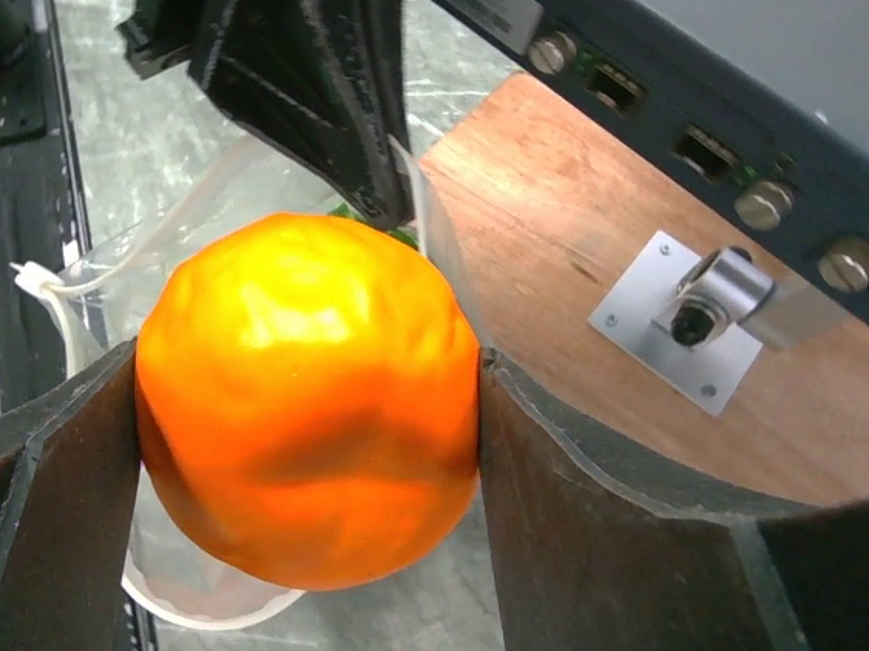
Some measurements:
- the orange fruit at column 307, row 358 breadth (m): 0.065
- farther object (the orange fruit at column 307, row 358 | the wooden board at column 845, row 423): wooden board
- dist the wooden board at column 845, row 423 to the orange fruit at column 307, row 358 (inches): 18.2
